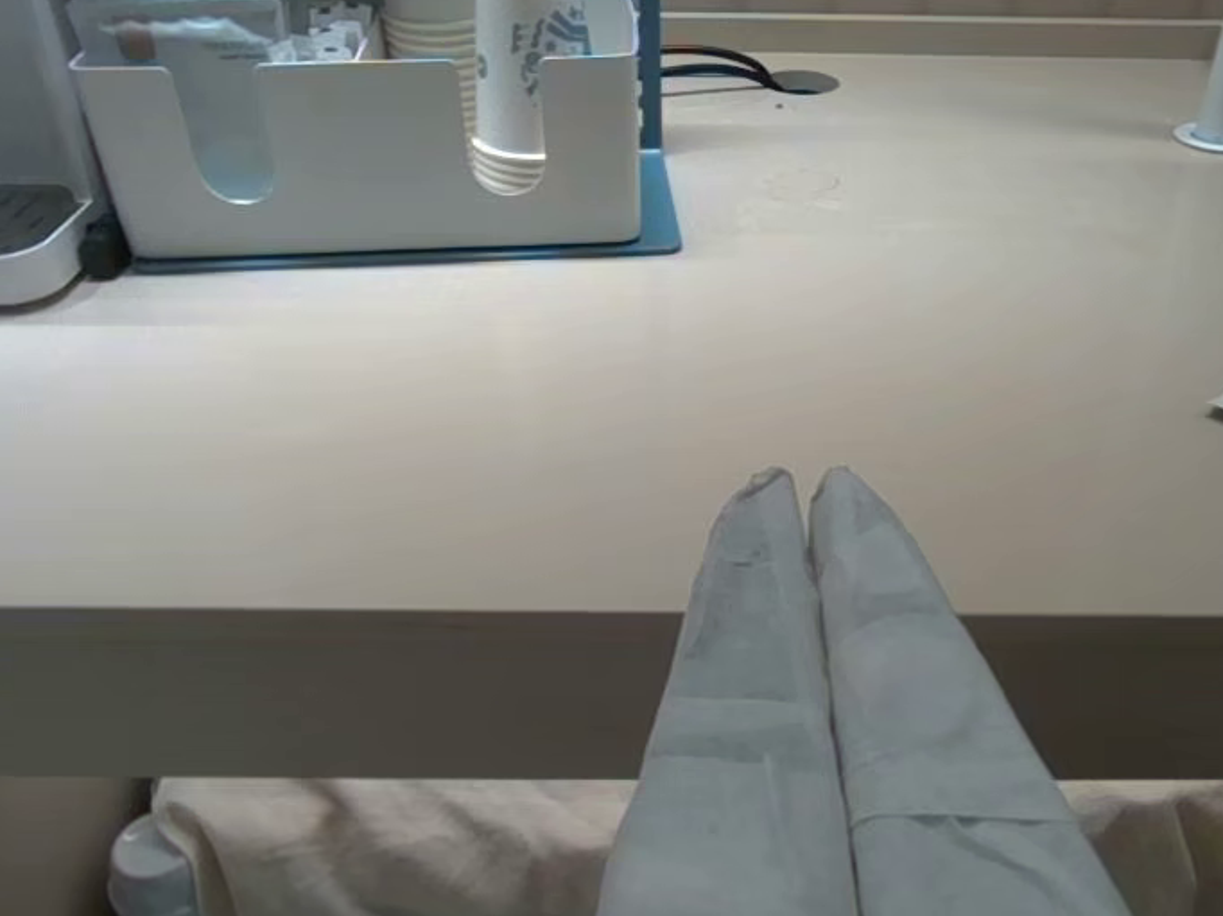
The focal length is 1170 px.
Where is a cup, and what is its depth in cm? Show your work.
Position in the image: (531, 25)
Endpoints: (477, 53), (588, 50)
Size in the image = sqrt((588 - 477)^2 + (53 - 50)^2) = 111 px
Actual size ≈ 5.6 cm
Distance from the camera = focal length * actual size / size in the image = 1170 * 5.6 / 111 = 59.0 cm
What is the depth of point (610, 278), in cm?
62.5
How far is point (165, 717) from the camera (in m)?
0.46
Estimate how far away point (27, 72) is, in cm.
59.9
